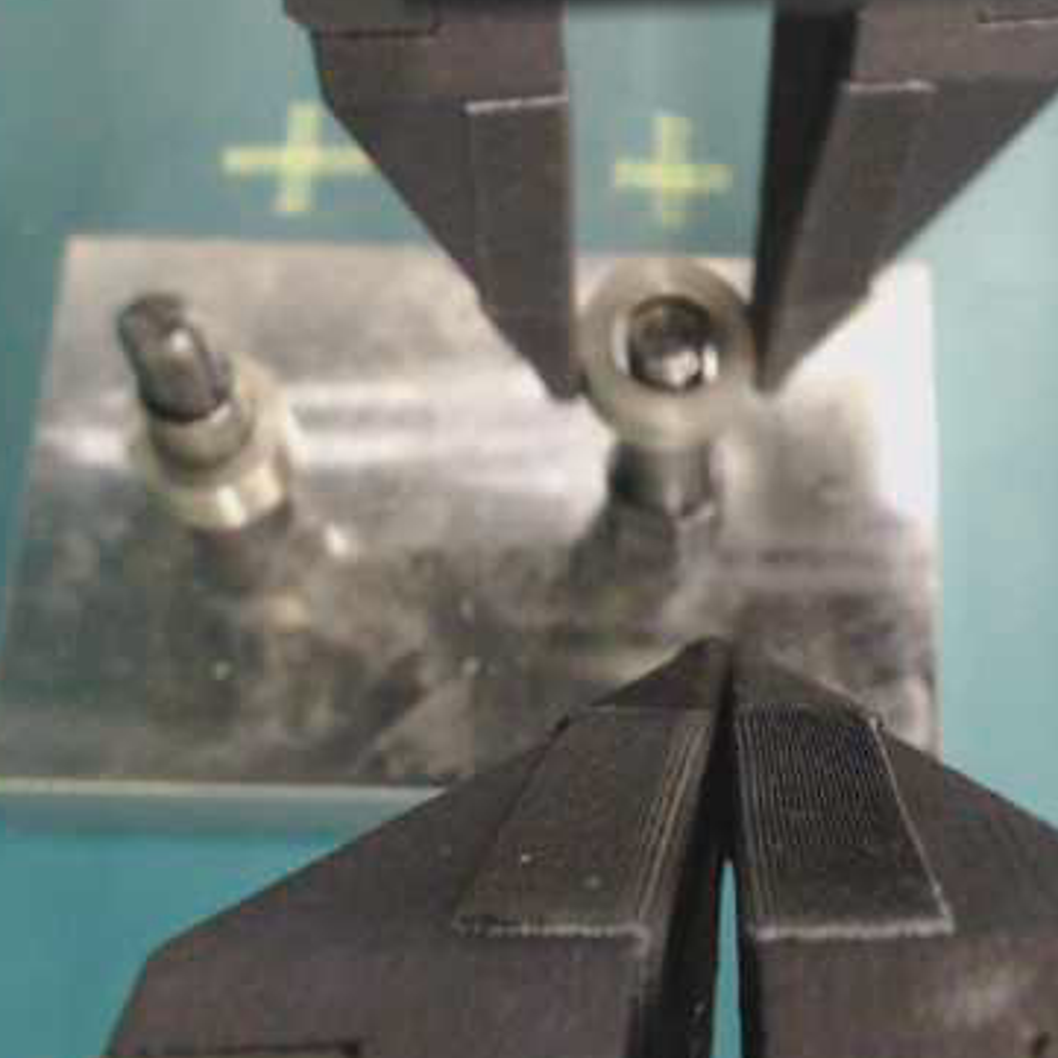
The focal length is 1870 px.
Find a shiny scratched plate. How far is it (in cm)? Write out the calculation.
Location: (455, 596)
Edges: (21, 528), (932, 558)
Apparent size = sqrt((932 - 21)^2 + (558 - 528)^2) = 911 px
Actual size: about 14.7 cm
Depth = focal length * actual size / apparent size = 1870 * 14.7 / 911 = 30.2 cm
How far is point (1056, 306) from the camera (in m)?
0.35
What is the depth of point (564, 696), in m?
0.29
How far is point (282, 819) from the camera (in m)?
0.29
